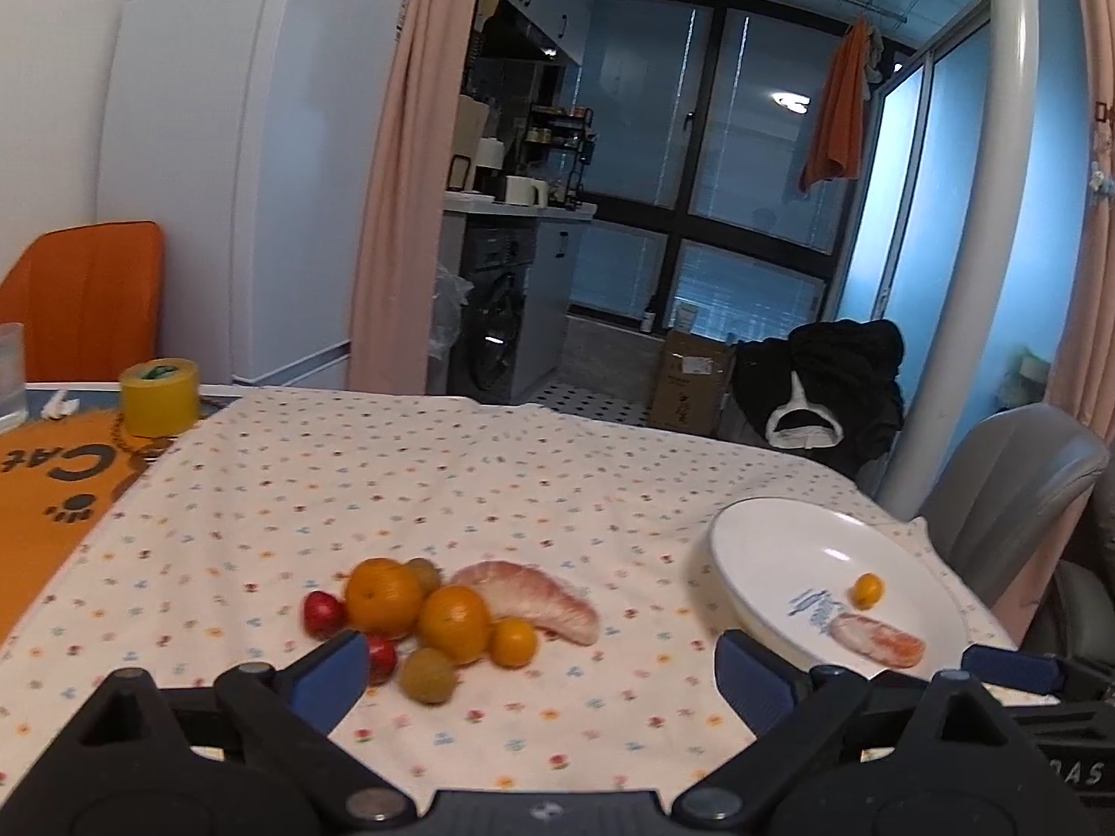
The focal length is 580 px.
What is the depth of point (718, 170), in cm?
236.4
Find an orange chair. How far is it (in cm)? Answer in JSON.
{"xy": [81, 293], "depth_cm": 77.3}
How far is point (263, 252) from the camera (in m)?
0.835
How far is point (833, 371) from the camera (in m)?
1.152
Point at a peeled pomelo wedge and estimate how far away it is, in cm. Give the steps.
Position in the image: (535, 598)
Edge pixels: (452, 573), (599, 619)
Span in pixels = sqrt((599 - 452)^2 + (619 - 573)^2) = 154 px
Actual span: about 8.7 cm
Depth = focal length * actual span / span in pixels = 580 * 8.7 / 154 = 32.8 cm
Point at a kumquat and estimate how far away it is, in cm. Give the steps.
Position in the image: (513, 641)
Edge pixels: (509, 669), (518, 618)
Span in pixels = sqrt((518 - 509)^2 + (669 - 618)^2) = 52 px
Actual span: about 2.7 cm
Depth = focal length * actual span / span in pixels = 580 * 2.7 / 52 = 30.1 cm
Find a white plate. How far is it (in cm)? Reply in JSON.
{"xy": [749, 540], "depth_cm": 40.2}
